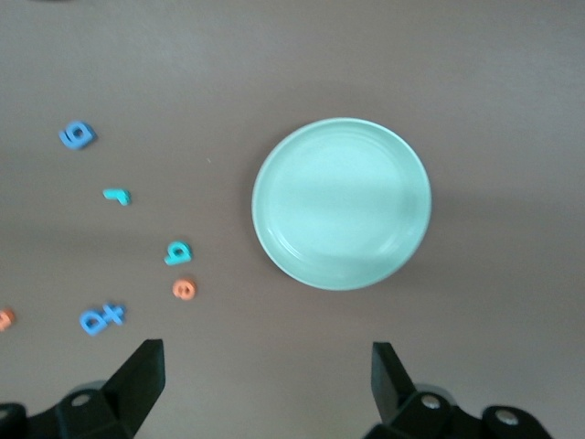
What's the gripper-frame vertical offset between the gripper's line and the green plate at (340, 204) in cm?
up: 5.0 centimetres

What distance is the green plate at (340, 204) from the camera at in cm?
around 41.5 centimetres

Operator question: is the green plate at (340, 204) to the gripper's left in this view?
no

